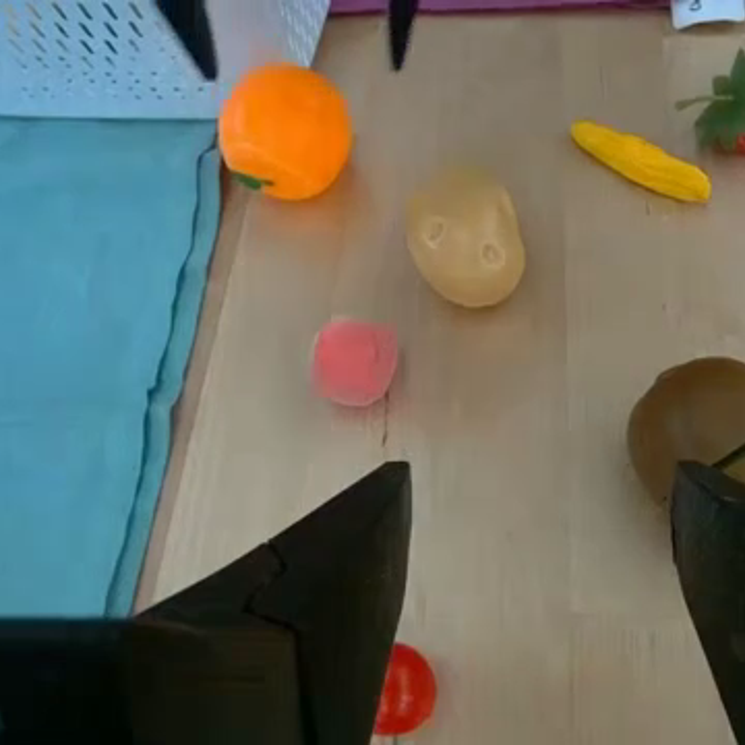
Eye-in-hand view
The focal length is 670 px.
If the strawberry located at (743, 112) should be pushed toward the potato located at (464, 239), do the fingers go on its right or left side in the camera image?
right
Would shoving the brown kiwi located at (733, 437) leftward bring it closer to the middle of the picture?
yes
If the potato located at (464, 239) slid into the strawberry located at (743, 112), which way would the strawberry located at (743, 112) get knocked from the camera's view, right or left?
right
If a printer prints this photo starting from its top edge, which of the potato located at (464, 239) or the strawberry located at (743, 112) gets printed first?
the strawberry
If the camera were rotated 180 degrees about its viewing axis, would the brown kiwi located at (733, 437) appear to the left of the gripper?
yes
